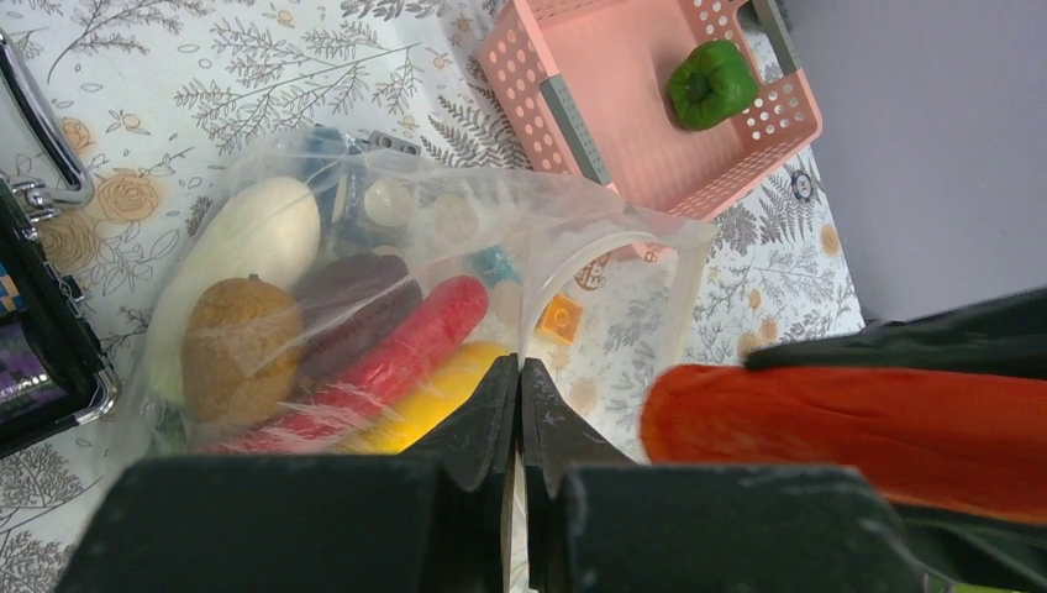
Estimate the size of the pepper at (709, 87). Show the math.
True size ≈ 6.7 cm
Endpoints: (691, 53), (726, 119)
Size in pixels = √((726 - 691)² + (119 - 53)²) = 75 px
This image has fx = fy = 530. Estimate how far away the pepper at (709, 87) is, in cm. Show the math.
Distance = focal length · true size / size in pixels = 530 · 6.7 / 75 = 47.3 cm
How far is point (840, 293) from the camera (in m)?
0.65
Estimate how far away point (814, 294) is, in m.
0.62
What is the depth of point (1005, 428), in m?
0.10
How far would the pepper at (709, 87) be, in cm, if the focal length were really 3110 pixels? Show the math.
Distance = focal length · true size / size in pixels = 3110 · 6.7 / 75 = 277.8 cm
